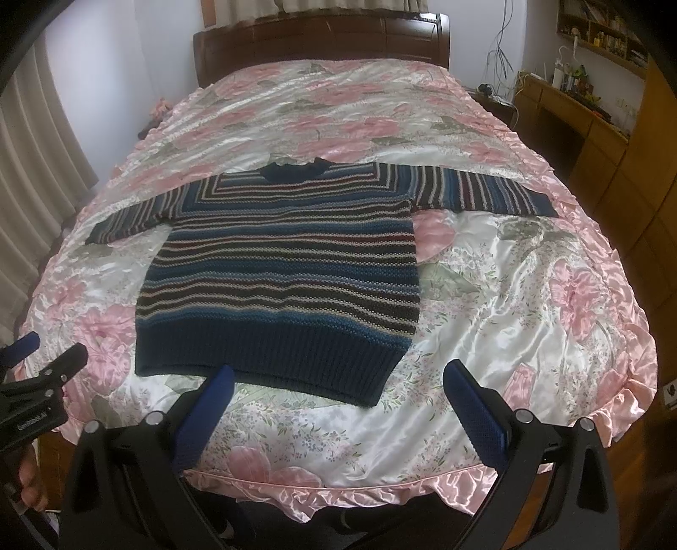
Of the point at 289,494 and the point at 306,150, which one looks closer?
the point at 289,494

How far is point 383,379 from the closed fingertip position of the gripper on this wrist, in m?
0.196

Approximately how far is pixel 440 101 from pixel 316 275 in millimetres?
1061

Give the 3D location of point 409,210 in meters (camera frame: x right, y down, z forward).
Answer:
(0.135, -0.146, 0.454)

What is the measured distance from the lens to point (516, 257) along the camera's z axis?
38.2cm

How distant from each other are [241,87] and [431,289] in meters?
1.438

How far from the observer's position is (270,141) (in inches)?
28.51

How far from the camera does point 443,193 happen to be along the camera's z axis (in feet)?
1.582

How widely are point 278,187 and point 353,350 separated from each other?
433 millimetres

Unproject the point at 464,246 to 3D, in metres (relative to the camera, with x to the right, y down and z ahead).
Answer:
(0.219, -0.073, 0.405)

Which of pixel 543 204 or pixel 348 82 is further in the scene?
pixel 348 82

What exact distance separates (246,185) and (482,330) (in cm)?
59.0

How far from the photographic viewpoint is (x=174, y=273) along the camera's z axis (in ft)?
1.359

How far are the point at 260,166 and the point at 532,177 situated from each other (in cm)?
77.5

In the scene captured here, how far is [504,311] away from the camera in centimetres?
33.3

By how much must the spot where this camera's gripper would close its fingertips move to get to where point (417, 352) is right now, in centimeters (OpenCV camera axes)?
(10.3, 4.7, 19.1)

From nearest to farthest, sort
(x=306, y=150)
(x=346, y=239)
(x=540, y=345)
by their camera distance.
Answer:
(x=540, y=345) < (x=346, y=239) < (x=306, y=150)

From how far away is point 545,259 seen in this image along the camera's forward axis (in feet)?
1.207

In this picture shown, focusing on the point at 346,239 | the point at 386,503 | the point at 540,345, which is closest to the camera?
the point at 386,503

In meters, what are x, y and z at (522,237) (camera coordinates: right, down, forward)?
(0.362, -0.099, 0.407)

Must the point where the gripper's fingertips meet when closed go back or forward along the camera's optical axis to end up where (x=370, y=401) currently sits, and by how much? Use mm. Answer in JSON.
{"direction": "forward", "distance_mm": 162}

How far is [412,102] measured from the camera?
33.30 inches

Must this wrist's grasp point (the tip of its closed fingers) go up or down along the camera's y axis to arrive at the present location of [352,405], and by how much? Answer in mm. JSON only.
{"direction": "down", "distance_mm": 107}

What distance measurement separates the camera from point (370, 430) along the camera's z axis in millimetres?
277

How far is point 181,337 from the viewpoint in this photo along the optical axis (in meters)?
0.342

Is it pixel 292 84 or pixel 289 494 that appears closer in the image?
pixel 289 494

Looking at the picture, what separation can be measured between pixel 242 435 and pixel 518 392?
0.371 metres
